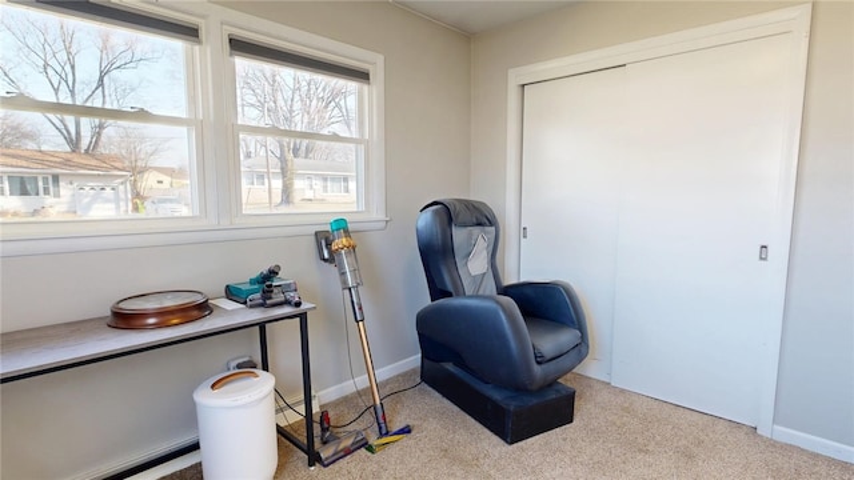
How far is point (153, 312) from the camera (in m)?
1.569
